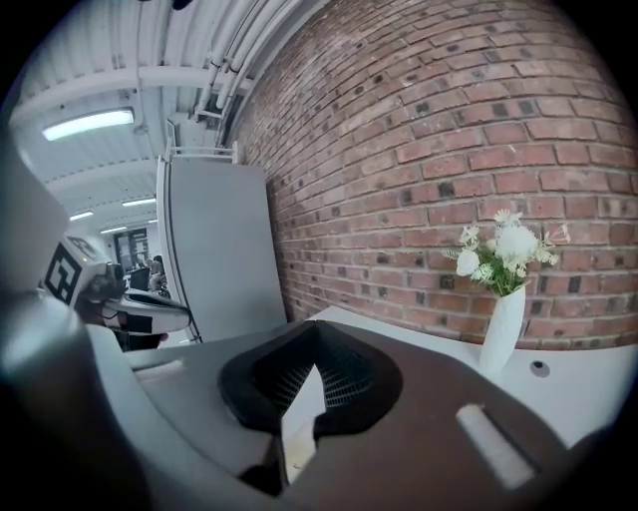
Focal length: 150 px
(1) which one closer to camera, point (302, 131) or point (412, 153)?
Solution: point (412, 153)
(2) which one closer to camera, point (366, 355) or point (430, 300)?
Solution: point (366, 355)
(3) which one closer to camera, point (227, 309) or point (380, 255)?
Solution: point (380, 255)
